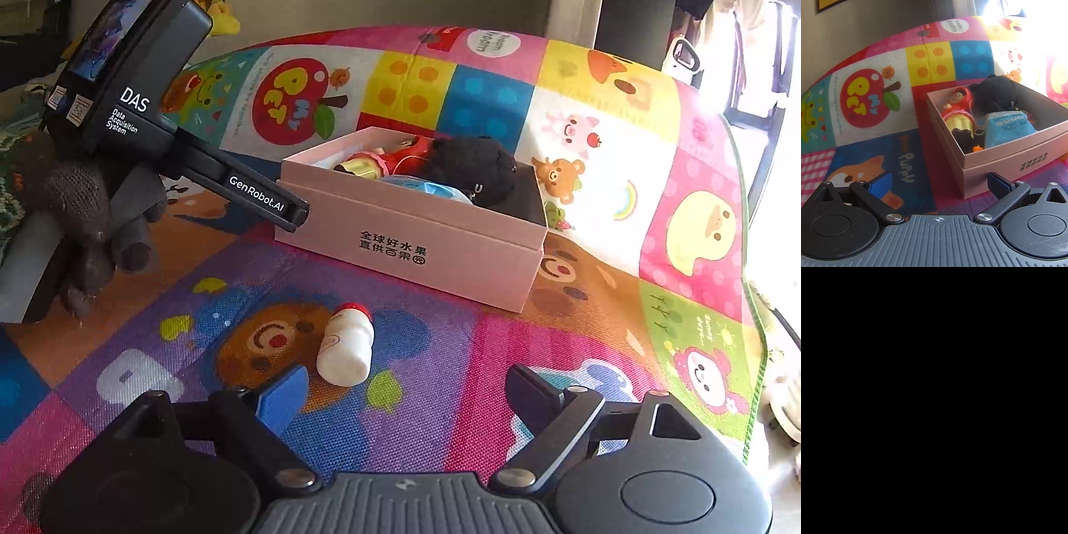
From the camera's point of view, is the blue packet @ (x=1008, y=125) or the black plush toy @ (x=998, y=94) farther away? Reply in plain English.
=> Depth comparison of the black plush toy @ (x=998, y=94) and the blue packet @ (x=1008, y=125): the farther is the black plush toy.
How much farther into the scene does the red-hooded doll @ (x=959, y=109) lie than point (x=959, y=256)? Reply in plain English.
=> Depth-wise, the red-hooded doll @ (x=959, y=109) exceeds point (x=959, y=256) by 21.5 centimeters.
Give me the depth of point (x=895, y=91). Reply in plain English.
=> The z-distance from the camera to point (x=895, y=91) is 31.2 centimeters.
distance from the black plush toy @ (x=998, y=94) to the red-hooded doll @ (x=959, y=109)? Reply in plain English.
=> The black plush toy @ (x=998, y=94) and the red-hooded doll @ (x=959, y=109) are 7.4 centimeters apart.
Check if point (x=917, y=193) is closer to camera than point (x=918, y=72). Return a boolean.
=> true
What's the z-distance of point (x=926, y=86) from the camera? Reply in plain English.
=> From the look of it, point (x=926, y=86) is 32.0 centimeters from the camera.
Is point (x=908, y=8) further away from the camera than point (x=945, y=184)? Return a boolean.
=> true
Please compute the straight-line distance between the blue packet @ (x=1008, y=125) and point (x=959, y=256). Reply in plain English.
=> The distance of the blue packet @ (x=1008, y=125) from point (x=959, y=256) is about 17.3 centimeters.
